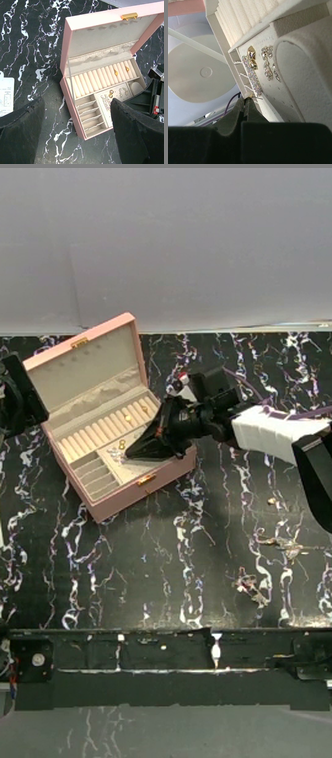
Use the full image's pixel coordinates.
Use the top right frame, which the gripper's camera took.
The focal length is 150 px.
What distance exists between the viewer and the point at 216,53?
0.768 feet

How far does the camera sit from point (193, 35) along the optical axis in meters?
0.43

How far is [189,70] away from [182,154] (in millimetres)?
451

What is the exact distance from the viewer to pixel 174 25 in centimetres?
55.4

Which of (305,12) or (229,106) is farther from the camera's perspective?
(229,106)

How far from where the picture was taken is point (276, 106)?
0.430ft

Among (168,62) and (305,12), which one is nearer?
(305,12)

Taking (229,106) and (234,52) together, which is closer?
(234,52)

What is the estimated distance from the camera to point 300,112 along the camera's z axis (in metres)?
0.07

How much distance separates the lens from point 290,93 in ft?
0.24

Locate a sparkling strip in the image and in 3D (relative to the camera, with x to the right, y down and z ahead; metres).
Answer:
(253, 78), at (0.004, -0.003, 0.159)

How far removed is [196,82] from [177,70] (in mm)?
69

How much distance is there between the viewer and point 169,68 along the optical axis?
0.42 meters

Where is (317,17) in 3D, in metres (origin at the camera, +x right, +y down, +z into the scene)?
(0.036, -0.035, 0.079)

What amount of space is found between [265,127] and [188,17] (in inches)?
24.83

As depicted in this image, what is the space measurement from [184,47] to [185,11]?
209 mm

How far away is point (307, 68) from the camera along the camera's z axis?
0.168 ft

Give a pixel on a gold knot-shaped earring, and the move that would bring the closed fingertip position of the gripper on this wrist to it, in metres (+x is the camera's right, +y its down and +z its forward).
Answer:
(251, 56), offset (0.006, -0.042, -0.018)

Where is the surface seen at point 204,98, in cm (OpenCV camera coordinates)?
(-15.7, 5.9, 51.4)
